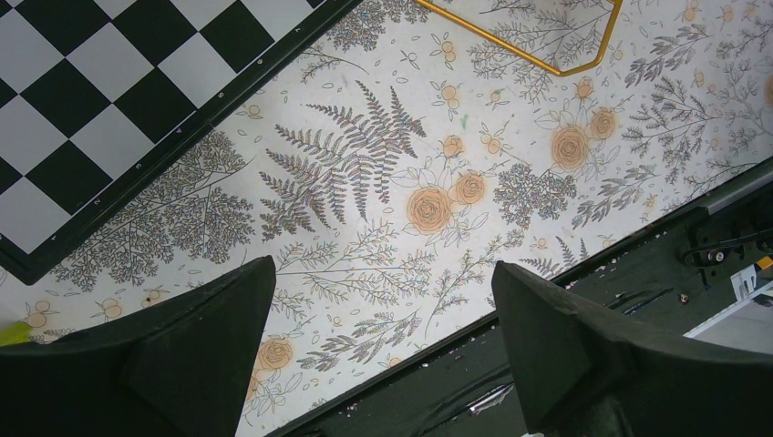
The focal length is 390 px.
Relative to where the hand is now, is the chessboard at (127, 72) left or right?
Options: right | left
left
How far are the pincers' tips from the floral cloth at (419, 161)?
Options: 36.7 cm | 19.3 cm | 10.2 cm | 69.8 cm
19.3 cm
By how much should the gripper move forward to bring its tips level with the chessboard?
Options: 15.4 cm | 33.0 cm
15.4 cm
